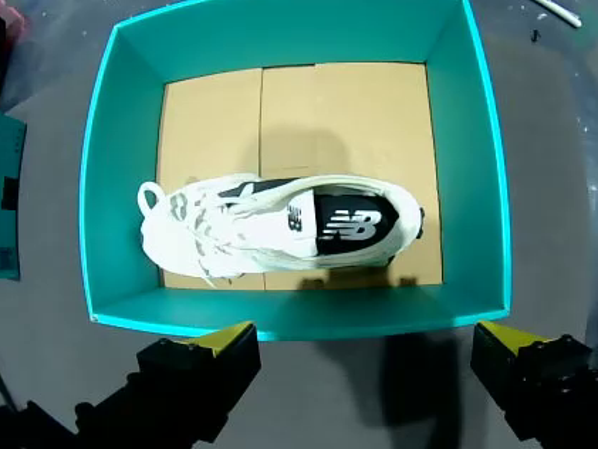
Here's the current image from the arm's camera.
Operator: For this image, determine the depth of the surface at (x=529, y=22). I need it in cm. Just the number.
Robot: 104
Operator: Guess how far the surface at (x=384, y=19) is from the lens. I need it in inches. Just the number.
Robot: 10
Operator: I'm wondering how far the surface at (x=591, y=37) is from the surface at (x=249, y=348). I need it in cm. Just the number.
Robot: 247
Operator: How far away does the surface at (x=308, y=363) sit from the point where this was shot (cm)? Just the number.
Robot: 34
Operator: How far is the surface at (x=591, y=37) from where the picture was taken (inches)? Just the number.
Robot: 38
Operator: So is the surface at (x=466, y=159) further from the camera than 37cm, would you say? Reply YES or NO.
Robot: NO.
